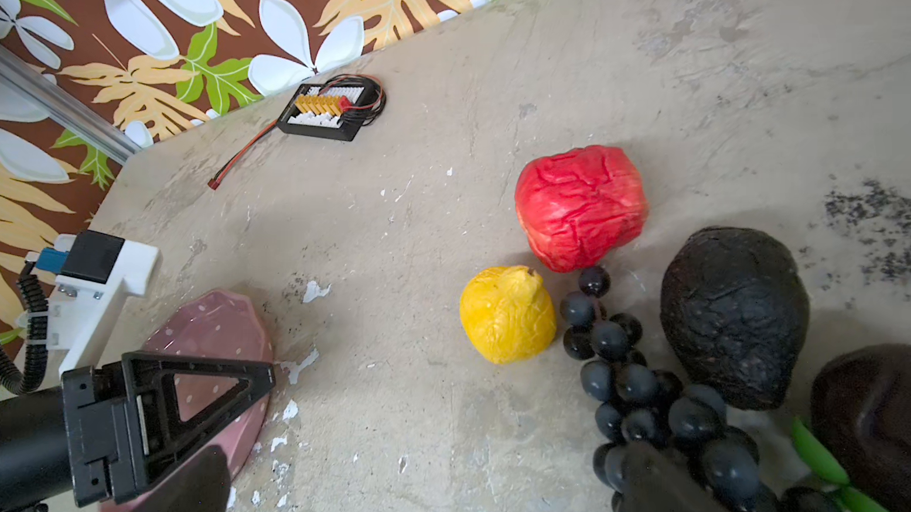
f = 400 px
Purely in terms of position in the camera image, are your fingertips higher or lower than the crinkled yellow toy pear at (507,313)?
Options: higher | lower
lower

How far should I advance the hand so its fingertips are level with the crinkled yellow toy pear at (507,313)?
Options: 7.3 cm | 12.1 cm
12.1 cm

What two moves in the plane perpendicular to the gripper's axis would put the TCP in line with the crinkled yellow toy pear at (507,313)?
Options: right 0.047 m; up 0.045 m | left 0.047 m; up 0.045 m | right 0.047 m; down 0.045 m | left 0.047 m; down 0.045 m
right 0.047 m; down 0.045 m

